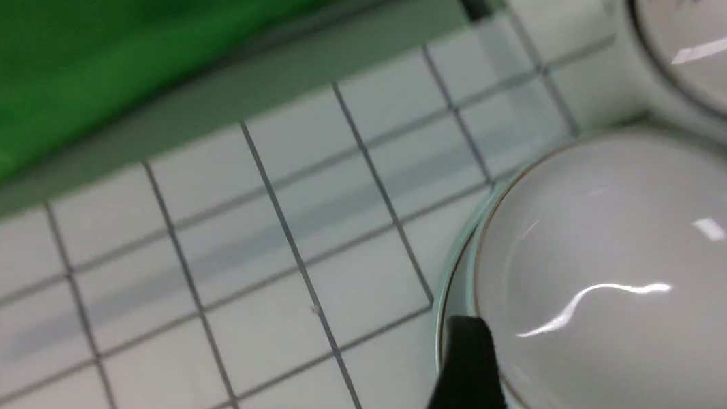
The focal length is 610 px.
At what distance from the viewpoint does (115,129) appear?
27.2 centimetres

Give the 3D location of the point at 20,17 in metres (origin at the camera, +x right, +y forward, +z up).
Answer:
(-0.135, 0.251, 0.074)

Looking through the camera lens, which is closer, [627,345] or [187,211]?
[627,345]

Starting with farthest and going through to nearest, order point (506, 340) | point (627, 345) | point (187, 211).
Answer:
point (187, 211), point (627, 345), point (506, 340)

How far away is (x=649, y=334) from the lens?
24.3 cm

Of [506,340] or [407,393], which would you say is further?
[407,393]

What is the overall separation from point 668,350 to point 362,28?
0.613 feet

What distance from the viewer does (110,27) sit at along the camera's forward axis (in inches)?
10.19

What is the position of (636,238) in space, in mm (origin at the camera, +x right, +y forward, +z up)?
(112, 249, -14)

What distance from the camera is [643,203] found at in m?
0.249

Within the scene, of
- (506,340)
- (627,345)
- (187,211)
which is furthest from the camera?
(187,211)

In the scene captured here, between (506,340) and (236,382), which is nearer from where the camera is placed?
(506,340)

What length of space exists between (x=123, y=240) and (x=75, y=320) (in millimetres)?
37

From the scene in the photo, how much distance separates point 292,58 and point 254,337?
12.2 cm

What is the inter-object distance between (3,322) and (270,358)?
109mm

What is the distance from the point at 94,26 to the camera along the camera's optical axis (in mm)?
258

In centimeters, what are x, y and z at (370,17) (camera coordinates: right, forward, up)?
(0.3, 27.9, 8.4)

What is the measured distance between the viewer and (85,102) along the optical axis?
0.871ft

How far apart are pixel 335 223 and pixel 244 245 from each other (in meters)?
0.039

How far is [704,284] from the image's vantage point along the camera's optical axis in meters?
0.245

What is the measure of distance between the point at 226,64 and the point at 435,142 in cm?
9.8

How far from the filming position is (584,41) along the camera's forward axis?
0.273 metres

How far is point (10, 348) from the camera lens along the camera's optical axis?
25.4 centimetres
